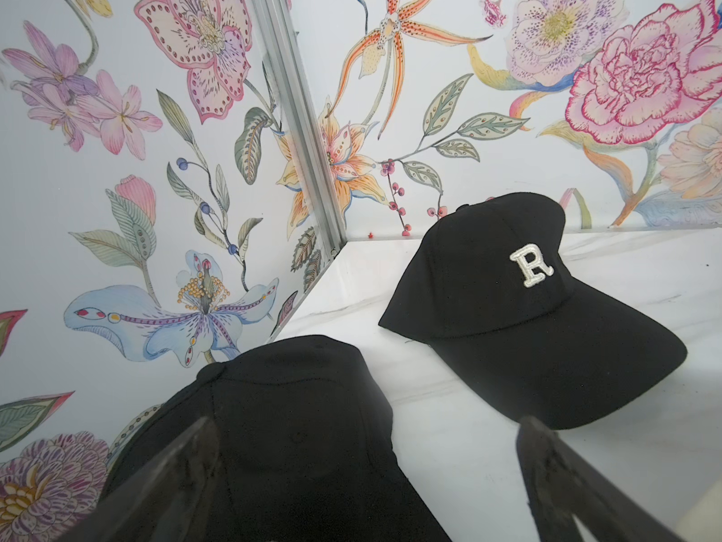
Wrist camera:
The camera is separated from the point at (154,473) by 7.5 centimetres.
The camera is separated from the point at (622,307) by 25.8 centimetres.
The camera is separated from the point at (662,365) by 20.1 centimetres.
